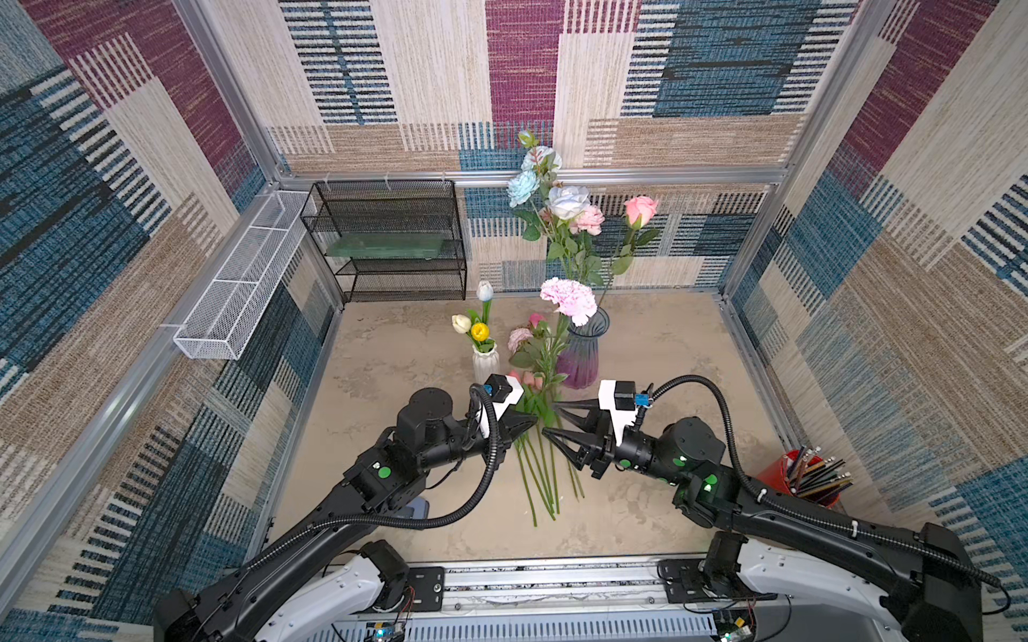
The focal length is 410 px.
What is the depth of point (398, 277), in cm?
121.6
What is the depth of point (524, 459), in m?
0.907
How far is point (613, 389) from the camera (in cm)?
53.9
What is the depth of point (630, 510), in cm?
84.2
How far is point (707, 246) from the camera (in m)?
1.157
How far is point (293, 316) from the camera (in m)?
1.032
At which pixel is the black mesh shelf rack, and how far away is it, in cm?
(377, 238), 108.8 cm
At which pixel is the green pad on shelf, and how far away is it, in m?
(347, 245), 1.001 m
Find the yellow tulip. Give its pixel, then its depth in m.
(480, 331), 0.737 m
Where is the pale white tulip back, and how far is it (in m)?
(484, 291), 0.814 m
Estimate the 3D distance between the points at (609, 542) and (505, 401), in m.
0.442
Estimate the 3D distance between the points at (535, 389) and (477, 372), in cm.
16.7
